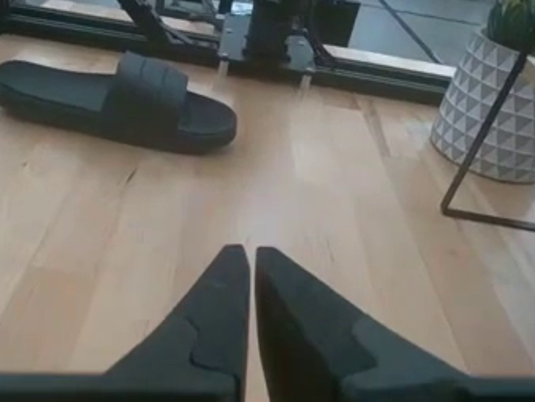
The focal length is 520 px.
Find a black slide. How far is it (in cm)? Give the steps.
Pixel: (133, 106)
Edge pixels: (106, 137), (125, 53)
Span in the image = sqrt((125 - 106)^2 + (137 - 53)^2) = 86 px
Real span: about 8.1 cm
Distance = focal length * real span / span in the image = 520 * 8.1 / 86 = 49.0 cm
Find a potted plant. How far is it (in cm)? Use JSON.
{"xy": [531, 135], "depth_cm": 49.3}
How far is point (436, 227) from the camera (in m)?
0.44
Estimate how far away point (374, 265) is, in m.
0.38
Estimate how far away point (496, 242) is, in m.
0.43
